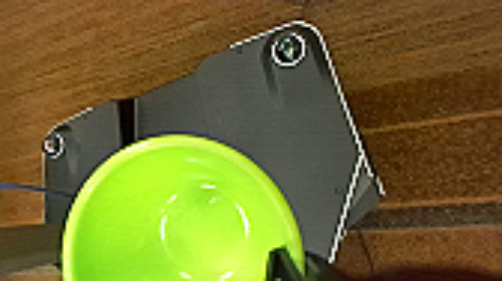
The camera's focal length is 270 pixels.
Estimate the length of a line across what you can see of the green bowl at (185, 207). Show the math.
Real span ≈ 12.1 cm
Endpoints: (70, 207), (288, 207)
Span in the image = 288 - 70 = 218 px
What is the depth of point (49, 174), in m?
0.601
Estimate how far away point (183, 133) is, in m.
0.534
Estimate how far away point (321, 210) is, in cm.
37.2
